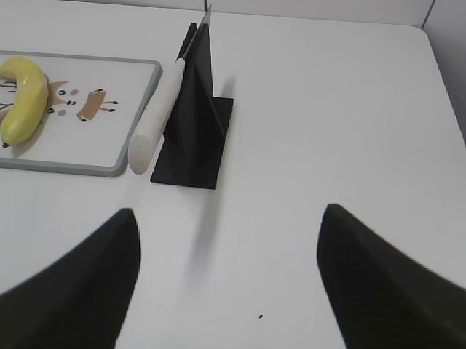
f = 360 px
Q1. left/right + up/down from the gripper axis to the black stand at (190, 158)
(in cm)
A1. 4.1 to the left; 8.9 down

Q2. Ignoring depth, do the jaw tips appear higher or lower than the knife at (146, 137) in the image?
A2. Lower.

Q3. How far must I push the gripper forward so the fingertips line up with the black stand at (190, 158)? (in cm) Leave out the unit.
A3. 26.5

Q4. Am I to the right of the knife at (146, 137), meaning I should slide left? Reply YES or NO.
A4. YES.

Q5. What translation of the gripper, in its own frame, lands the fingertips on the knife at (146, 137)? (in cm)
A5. 6.2 to the left; 2.4 down; 16.0 forward

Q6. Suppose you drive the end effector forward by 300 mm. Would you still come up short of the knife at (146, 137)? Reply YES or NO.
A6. NO.

